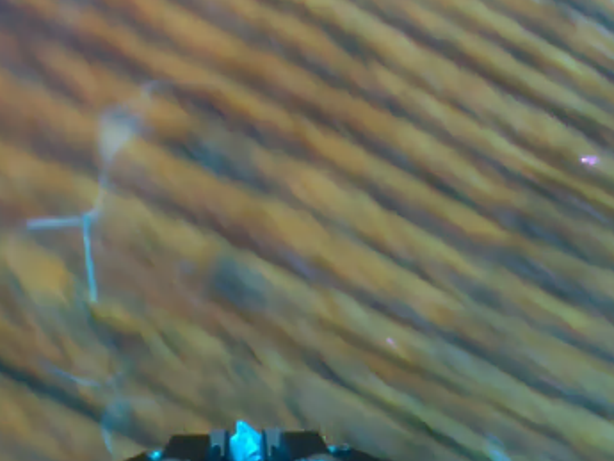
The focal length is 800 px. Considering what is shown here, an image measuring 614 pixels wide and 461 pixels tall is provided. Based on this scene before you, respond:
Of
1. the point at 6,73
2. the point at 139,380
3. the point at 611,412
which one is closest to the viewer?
the point at 6,73

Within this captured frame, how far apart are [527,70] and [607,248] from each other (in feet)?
0.328

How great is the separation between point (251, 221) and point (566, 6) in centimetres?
18.6

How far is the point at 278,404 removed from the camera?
41.4cm

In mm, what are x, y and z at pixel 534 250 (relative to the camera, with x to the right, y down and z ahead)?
(115, 10, 416)

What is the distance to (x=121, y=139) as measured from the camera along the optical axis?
15.18 inches

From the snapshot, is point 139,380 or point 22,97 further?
point 139,380

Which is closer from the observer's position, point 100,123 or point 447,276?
point 100,123

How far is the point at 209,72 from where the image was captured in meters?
0.385

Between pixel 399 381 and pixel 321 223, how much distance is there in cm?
9.2

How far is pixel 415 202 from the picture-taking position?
0.406 metres

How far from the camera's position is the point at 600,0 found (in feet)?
1.316

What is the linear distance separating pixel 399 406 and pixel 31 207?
212mm

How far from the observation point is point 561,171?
0.412 meters

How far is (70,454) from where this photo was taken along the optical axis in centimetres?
40.5

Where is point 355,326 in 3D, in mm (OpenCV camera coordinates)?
(24, 49, 412)

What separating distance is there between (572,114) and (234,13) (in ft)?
0.572

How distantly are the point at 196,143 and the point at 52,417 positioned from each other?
0.157m

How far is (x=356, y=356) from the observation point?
41.5 centimetres

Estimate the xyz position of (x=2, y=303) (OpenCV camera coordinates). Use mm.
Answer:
(-150, 36, 391)

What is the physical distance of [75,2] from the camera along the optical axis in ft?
1.226

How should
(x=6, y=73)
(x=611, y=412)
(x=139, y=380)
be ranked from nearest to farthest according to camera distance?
1. (x=6, y=73)
2. (x=139, y=380)
3. (x=611, y=412)
